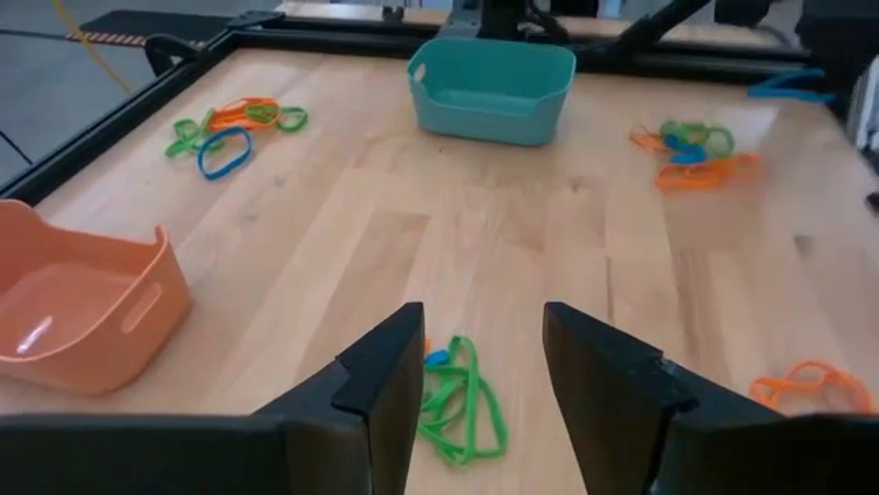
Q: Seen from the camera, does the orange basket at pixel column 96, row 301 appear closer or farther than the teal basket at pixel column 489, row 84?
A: closer
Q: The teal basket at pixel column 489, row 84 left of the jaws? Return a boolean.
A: false
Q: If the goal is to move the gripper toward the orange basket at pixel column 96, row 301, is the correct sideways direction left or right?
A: left
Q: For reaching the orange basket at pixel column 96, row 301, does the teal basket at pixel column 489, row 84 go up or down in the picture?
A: down
